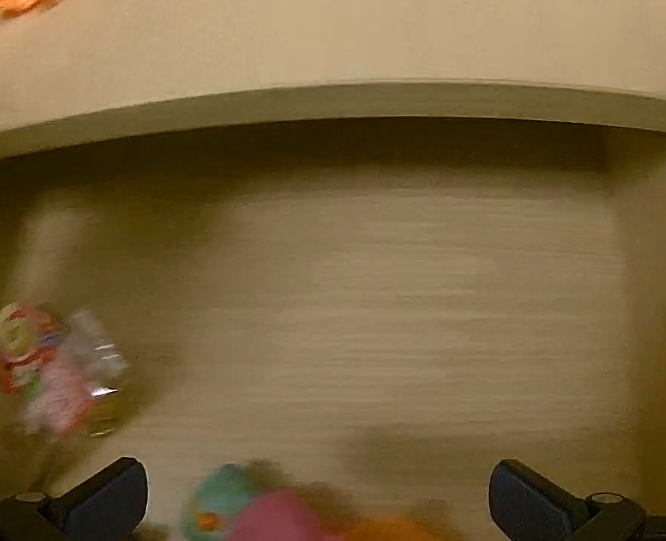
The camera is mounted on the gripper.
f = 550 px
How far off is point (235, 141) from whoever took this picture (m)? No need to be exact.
approx. 0.34 m

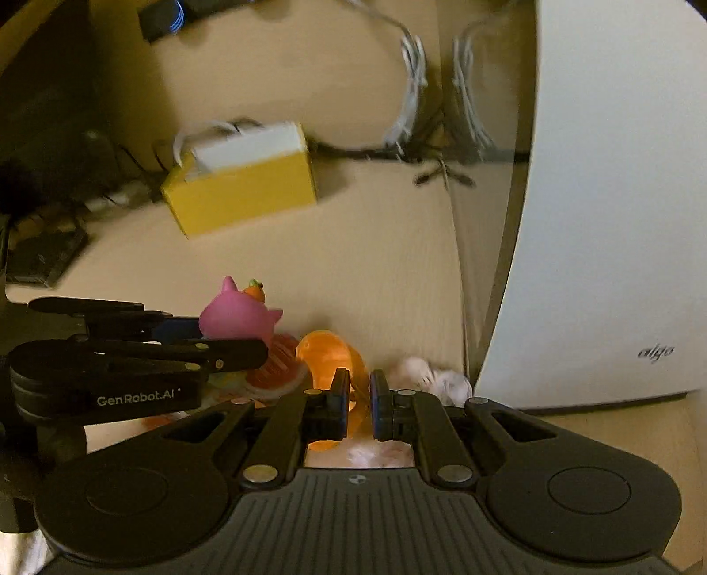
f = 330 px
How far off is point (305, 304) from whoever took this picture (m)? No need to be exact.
approx. 0.33 m

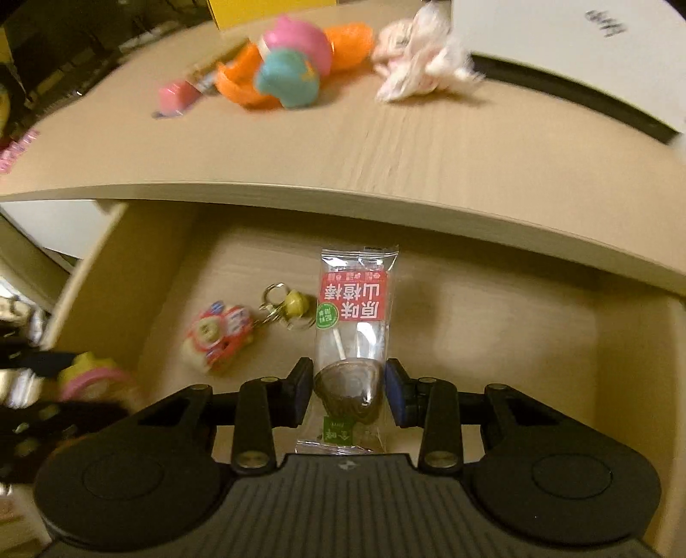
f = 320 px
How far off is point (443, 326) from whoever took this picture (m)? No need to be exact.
approx. 0.24 m

